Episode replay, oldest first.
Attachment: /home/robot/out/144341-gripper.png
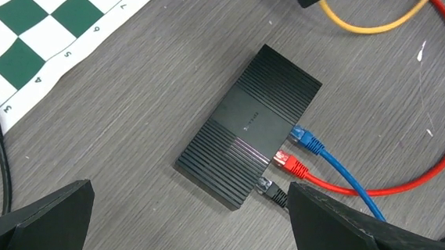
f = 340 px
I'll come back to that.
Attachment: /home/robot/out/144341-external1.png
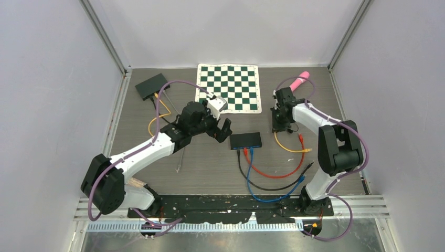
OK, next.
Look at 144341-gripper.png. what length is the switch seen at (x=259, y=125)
Approx. 0.141 m.

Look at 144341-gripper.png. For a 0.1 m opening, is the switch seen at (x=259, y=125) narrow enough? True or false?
True.

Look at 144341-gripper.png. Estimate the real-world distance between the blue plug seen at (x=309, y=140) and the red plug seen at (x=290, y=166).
Approx. 0.030 m.

